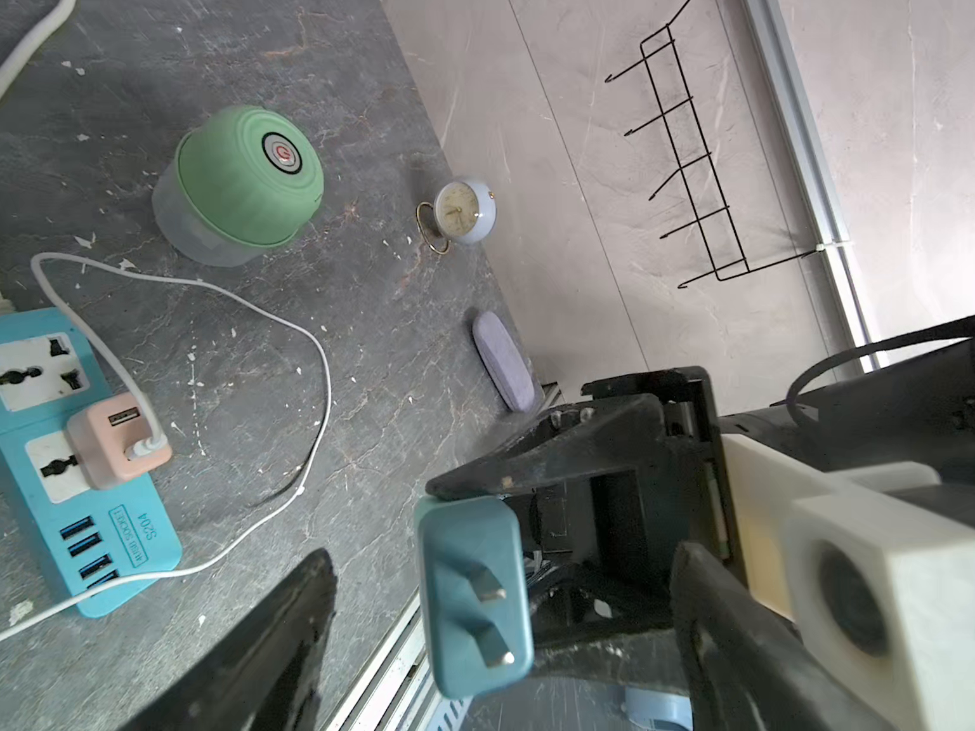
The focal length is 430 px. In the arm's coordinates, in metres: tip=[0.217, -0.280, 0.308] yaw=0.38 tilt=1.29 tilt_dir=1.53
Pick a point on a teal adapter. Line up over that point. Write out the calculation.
Teal adapter: pixel (473, 596)
Spot straight below the gripper: (98, 616)
Gap right in the image ≈ 0.021 m
Gap up in the image ≈ -0.002 m
Image right, in the arm's axes = (cos(yaw), sin(yaw)) = (cos(0.38), sin(0.38)) = (0.929, 0.371)
Image up, in the arm's axes = (-sin(yaw), cos(yaw)) = (-0.371, 0.929)
Move = gap right × image right + gap up × image up = 0.021 × (0.929, 0.371) + (-0.002) × (-0.371, 0.929) = (0.020, 0.006) m
Target = tip + move = (0.217, -0.280) + (0.020, 0.006) = (0.237, -0.274) m
Length of the move = √(0.020² + 0.006²) = 0.021 m
Lined up before the move (within 0.02 m)? 0.021 ≥ 0.02, so no
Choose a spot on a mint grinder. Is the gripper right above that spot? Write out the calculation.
Mint grinder: pixel (240, 181)
Spot straight below the gripper: (98, 616)
Gap right in the image ≈ -0.044 m (measured in the arm's xy plane; from this camera angle, the point appears right of the landing spot)
Gap up in the image ≈ 0.223 m
Image right, in the arm's axes = (cos(yaw), sin(yaw)) = (cos(0.38), sin(0.38)) = (0.929, 0.371)
Image up, in the arm's axes = (-sin(yaw), cos(yaw)) = (-0.371, 0.929)
Move = gap right × image right + gap up × image up = -0.044 × (0.929, 0.371) + 0.223 × (-0.371, 0.929) = (-0.124, 0.191) m
Target = tip + move = (0.217, -0.280) + (-0.124, 0.191) = (0.093, -0.089) m
Length of the move = √((-0.124)² + 0.191²) = 0.228 m
Lined up (within 0.02 m)? 0.228 ≥ 0.02, so no
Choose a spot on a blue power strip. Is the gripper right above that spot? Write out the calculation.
Blue power strip: pixel (63, 463)
Spot straight below the gripper: (98, 616)
Gap right in the image ≈ -0.044 m
Gap up in the image ≈ 0.064 m
Image right, in the arm's axes = (cos(yaw), sin(yaw)) = (cos(0.38), sin(0.38)) = (0.929, 0.371)
Image up, in the arm's axes = (-sin(yaw), cos(yaw)) = (-0.371, 0.929)
Move = gap right × image right + gap up × image up = -0.044 × (0.929, 0.371) + 0.064 × (-0.371, 0.929) = (-0.065, 0.043) m
Target = tip + move = (0.217, -0.280) + (-0.065, 0.043) = (0.152, -0.237) m
Length of the move = √((-0.065)² + 0.043²) = 0.078 m
Lined up (within 0.02 m)? 0.078 ≥ 0.02, so no
